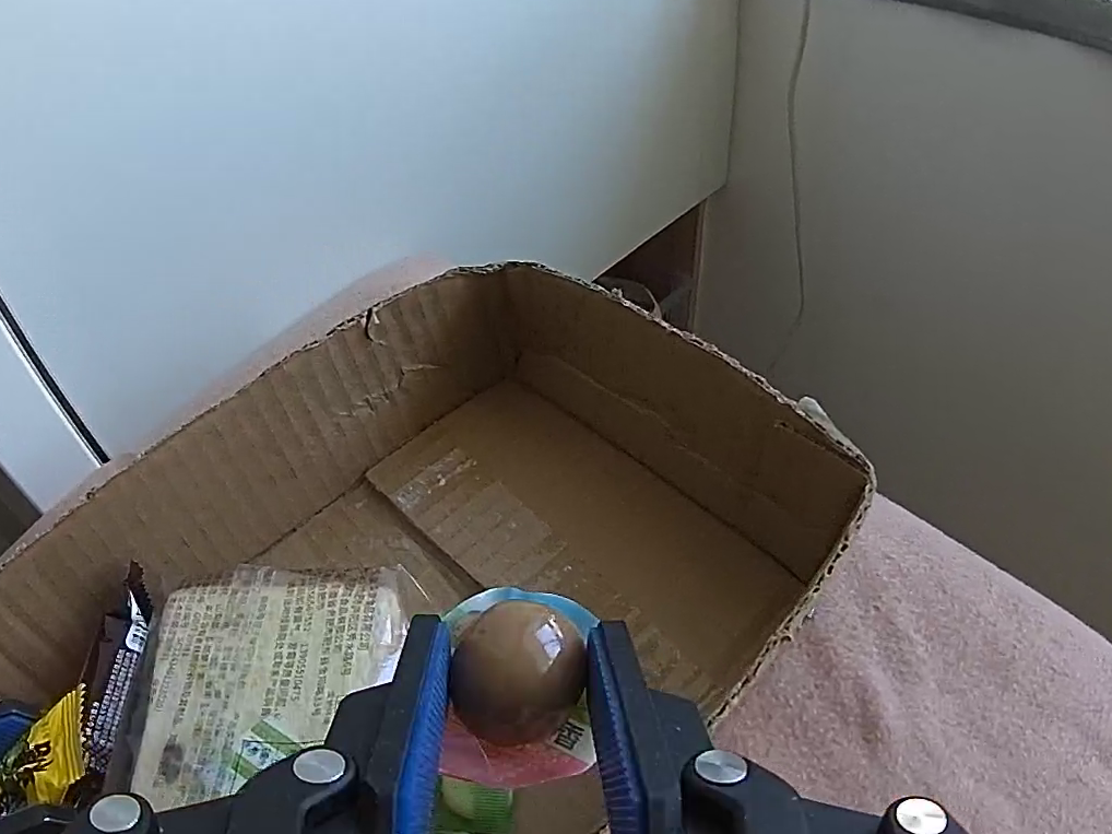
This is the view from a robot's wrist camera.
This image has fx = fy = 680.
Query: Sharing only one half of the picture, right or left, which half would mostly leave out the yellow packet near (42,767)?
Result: Right.
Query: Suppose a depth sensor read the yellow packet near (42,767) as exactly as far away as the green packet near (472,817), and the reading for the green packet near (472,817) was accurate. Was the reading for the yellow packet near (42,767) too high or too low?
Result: Too high.
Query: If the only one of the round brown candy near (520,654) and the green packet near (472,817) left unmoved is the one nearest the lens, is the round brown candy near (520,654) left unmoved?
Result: Yes.
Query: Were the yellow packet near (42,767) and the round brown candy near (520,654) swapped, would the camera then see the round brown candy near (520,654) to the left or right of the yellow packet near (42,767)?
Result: Left.
